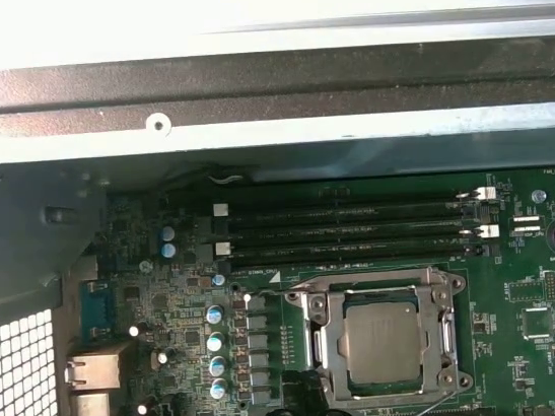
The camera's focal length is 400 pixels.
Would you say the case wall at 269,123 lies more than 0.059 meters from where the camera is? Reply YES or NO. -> YES
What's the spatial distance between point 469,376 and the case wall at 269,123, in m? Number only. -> 0.214
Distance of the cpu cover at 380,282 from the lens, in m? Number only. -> 0.226
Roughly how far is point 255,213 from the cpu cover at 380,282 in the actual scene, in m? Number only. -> 0.081
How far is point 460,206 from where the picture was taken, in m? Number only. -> 0.228
